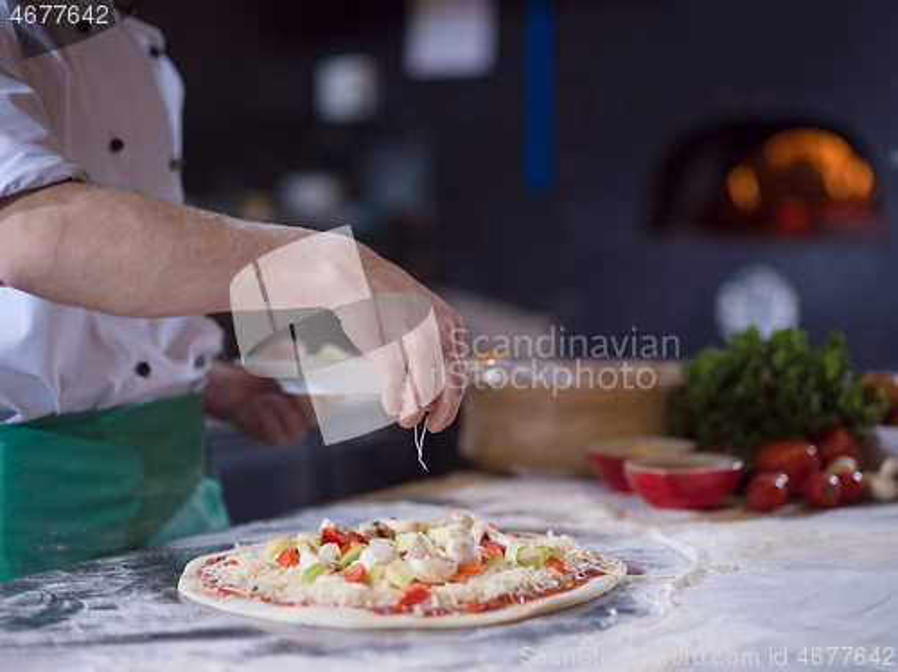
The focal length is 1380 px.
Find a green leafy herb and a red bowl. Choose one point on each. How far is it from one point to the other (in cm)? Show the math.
Green leafy herb: at (771, 392), depth: about 140.5 cm
Red bowl: at (685, 478), depth: about 129.7 cm
Gap in the image plane: about 13.1 cm
Depth gap = 140.5 - 129.7 = 10.8 cm
Total distance = sqrt(gap in the image plane^2 + depth gap^2) = sqrt(13.1^2 + 10.8^2) = 17.0 cm
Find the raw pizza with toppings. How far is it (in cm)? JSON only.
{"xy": [401, 575], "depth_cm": 105.7}
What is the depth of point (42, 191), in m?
1.013
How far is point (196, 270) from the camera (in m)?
1.030
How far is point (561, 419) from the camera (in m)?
1.468
